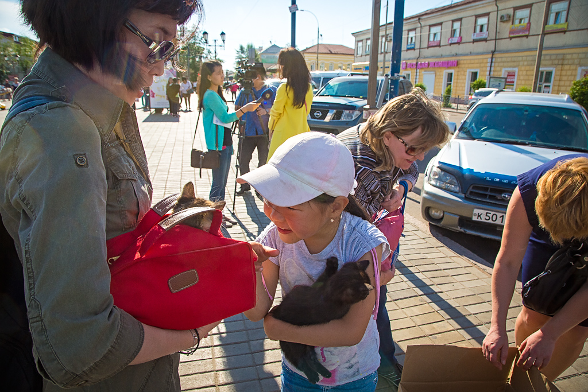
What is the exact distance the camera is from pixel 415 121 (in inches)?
83.0

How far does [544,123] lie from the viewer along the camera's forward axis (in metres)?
5.55

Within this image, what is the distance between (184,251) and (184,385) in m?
1.93

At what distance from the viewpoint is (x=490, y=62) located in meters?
34.5

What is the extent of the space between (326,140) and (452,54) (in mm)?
43934

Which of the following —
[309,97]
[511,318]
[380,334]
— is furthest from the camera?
[309,97]

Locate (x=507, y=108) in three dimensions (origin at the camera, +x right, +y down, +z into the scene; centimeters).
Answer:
(348, -142, 594)

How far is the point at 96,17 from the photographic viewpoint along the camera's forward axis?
1.02 m

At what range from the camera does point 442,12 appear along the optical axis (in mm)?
39125

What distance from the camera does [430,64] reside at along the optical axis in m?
41.7

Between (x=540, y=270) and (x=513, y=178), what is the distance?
281 cm

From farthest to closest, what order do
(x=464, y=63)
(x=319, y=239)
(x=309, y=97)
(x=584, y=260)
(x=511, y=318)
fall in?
(x=464, y=63) > (x=309, y=97) > (x=511, y=318) > (x=584, y=260) > (x=319, y=239)

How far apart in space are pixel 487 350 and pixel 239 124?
5.04 meters

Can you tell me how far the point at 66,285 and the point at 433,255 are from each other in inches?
176

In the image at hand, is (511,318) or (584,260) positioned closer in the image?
(584,260)

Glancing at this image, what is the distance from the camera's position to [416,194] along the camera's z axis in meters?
7.25

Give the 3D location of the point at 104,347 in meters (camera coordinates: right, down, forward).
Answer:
(-0.45, 0.36, 0.87)

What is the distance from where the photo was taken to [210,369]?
8.75 feet

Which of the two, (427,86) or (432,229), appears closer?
(432,229)

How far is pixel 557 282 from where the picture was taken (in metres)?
1.86

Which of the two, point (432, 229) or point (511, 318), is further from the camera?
point (432, 229)

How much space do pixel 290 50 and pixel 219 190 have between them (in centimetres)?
210

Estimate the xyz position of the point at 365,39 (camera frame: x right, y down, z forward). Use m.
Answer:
(10.34, -22.67, 52.84)
